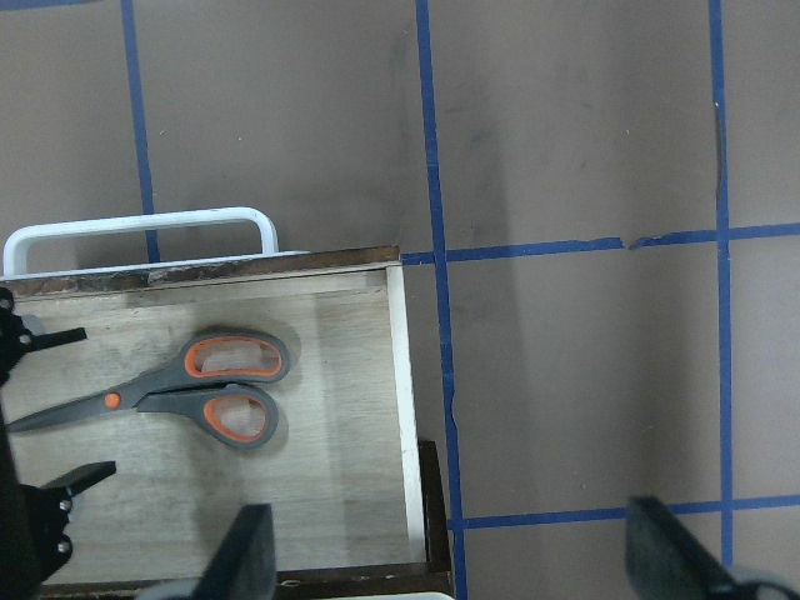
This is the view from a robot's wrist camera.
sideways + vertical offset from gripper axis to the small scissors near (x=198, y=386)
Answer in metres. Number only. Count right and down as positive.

-0.148, 0.021

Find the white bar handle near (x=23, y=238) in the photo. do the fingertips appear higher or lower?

lower

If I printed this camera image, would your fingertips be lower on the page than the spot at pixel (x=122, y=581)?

no

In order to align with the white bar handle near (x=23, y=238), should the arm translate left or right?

left

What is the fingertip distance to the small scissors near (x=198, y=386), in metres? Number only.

0.265

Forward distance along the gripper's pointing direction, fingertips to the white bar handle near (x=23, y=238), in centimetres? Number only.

19.9

